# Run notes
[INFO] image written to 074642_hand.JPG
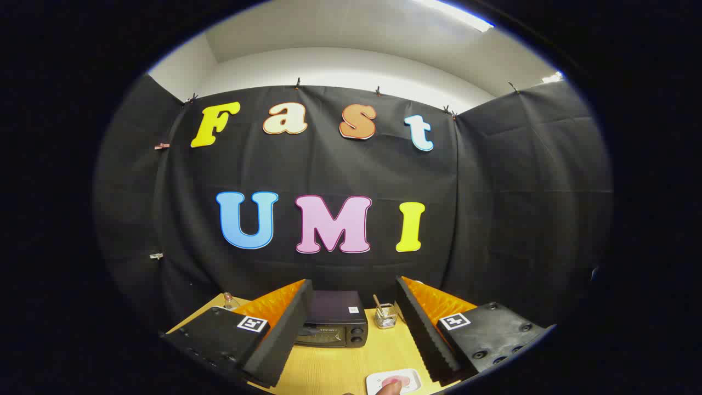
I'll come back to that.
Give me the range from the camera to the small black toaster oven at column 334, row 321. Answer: 0.415 m
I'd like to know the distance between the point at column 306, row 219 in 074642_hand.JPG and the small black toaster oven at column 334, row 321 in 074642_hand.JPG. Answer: 0.534 m
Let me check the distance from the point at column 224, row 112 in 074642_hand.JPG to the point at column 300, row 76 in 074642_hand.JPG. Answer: 0.566 m
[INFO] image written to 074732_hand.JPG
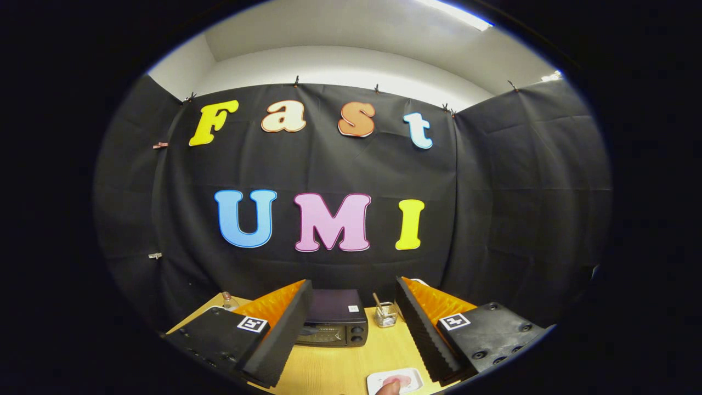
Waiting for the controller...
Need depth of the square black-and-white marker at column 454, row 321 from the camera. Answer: 0.060 m
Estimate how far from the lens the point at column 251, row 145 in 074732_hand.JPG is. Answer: 0.752 m
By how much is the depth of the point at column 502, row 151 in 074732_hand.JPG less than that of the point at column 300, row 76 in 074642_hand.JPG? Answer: 0.133 m
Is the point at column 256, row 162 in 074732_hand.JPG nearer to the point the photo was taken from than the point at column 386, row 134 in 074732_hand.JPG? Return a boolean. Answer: true
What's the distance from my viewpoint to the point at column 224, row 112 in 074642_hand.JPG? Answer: 0.709 m
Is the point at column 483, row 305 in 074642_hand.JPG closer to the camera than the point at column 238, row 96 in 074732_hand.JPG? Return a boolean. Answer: true
